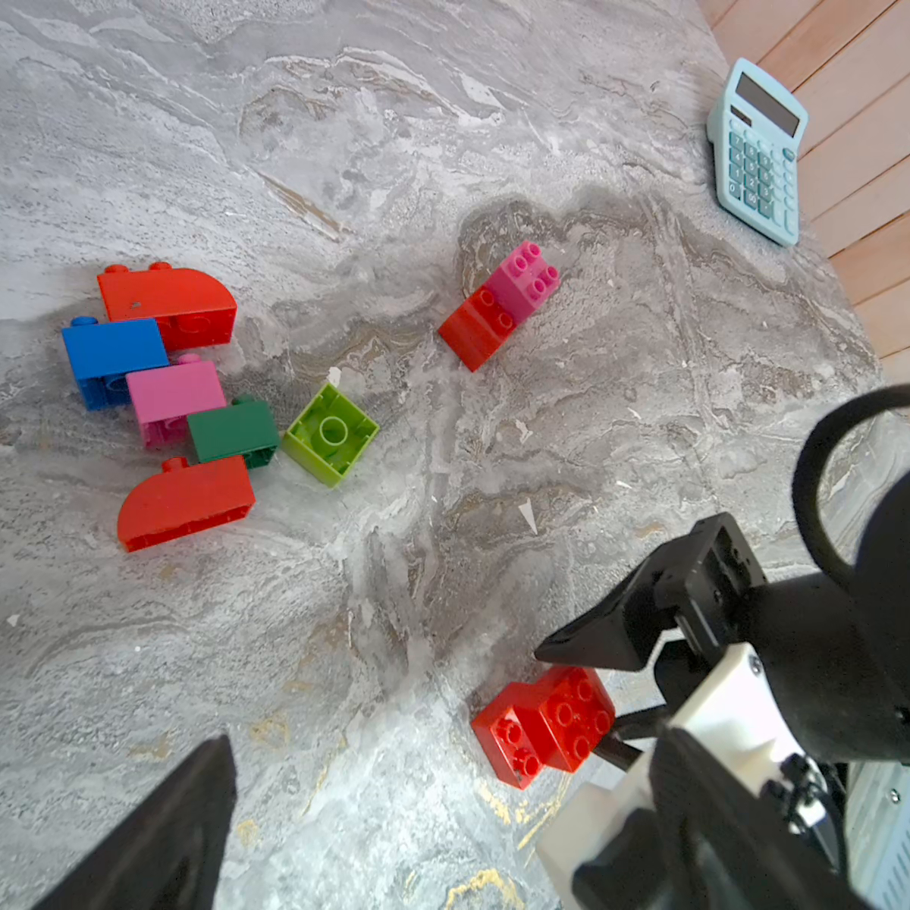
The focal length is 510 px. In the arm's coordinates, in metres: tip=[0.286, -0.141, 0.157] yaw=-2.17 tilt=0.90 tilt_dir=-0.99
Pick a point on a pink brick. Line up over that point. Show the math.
Pink brick: at (172, 393)
Going straight down, the gripper lands at: (298, 701)
Gap right in the image ≈ -0.064 m
Gap up in the image ≈ 0.106 m
Image right, in the arm's axes = (cos(yaw), sin(yaw)) = (cos(-2.17), sin(-2.17)) = (-0.564, -0.826)
Image up, in the arm's axes = (-sin(yaw), cos(yaw)) = (0.826, -0.564)
Move = gap right * image right + gap up * image up = -0.064 * (-0.564, -0.826) + 0.106 * (0.826, -0.564) = (0.124, -0.007) m
Target = tip + move = (0.286, -0.141) + (0.124, -0.007) = (0.410, -0.148) m
Length of the move = sqrt(0.124^2 + (-0.007)^2) = 0.124 m
Lined up to begin with (within 0.02 m)? 0.124 >= 0.02, so no
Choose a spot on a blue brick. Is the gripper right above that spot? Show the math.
Blue brick: at (111, 349)
Going straight down, the gripper lands at: (298, 701)
Gap right in the image ≈ -0.086 m
Gap up in the image ≈ 0.118 m
Image right, in the arm's axes = (cos(yaw), sin(yaw)) = (cos(-2.17), sin(-2.17)) = (-0.564, -0.826)
Image up, in the arm's axes = (-sin(yaw), cos(yaw)) = (0.826, -0.564)
Move = gap right * image right + gap up * image up = -0.086 * (-0.564, -0.826) + 0.118 * (0.826, -0.564) = (0.146, 0.004) m
Target = tip + move = (0.286, -0.141) + (0.146, 0.004) = (0.432, -0.137) m
Length of the move = sqrt(0.146^2 + 0.004^2) = 0.146 m
Lined up (within 0.02 m)? 0.146 >= 0.02, so no
